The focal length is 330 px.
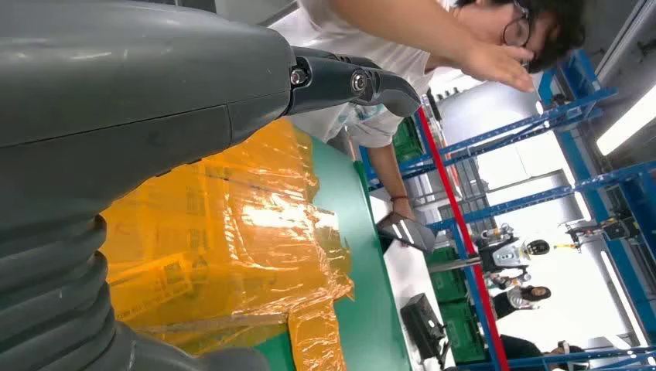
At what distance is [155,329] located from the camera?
263mm
